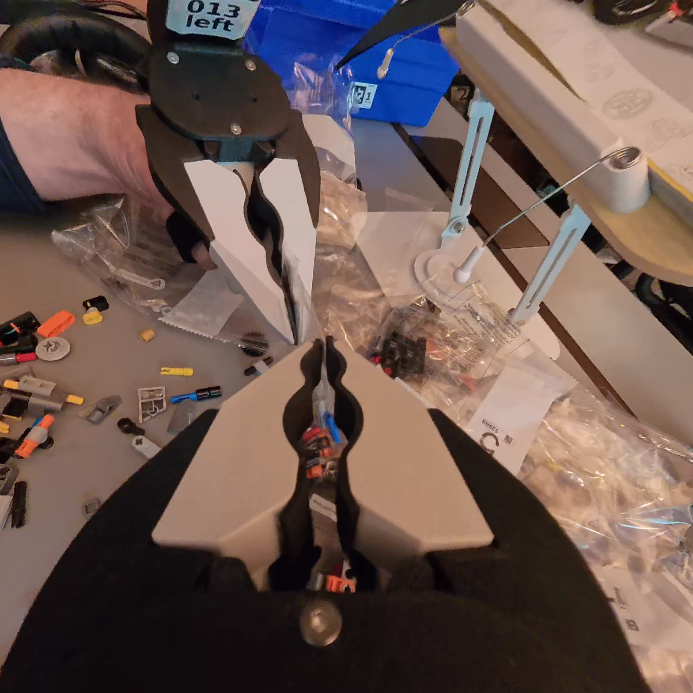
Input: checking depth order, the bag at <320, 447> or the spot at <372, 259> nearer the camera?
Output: bag at <320, 447>
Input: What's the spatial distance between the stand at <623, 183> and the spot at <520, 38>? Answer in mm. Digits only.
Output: 135
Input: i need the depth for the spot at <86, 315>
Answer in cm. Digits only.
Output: 24.2
